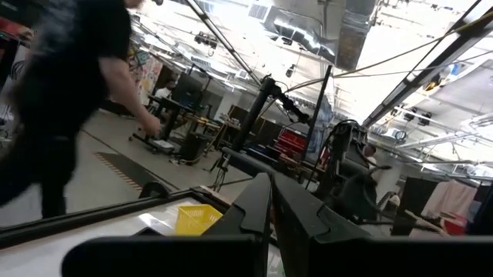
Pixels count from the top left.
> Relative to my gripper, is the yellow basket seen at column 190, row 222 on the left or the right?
left
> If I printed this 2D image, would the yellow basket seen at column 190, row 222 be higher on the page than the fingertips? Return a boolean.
false
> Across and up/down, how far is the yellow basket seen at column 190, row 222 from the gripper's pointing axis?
left 13.1cm, down 27.8cm
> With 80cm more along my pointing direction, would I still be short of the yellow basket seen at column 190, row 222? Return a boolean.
false
